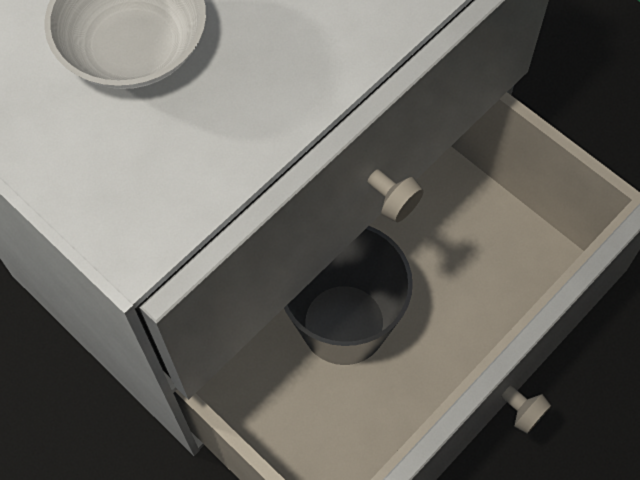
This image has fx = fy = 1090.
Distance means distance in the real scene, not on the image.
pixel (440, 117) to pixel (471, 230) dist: 8 inches
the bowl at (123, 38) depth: 23 inches
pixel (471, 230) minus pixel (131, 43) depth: 10 inches
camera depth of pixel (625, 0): 37 inches
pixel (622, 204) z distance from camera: 29 inches
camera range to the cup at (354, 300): 32 inches
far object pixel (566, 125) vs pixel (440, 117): pixel (566, 125)
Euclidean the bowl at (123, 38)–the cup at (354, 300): 12 inches
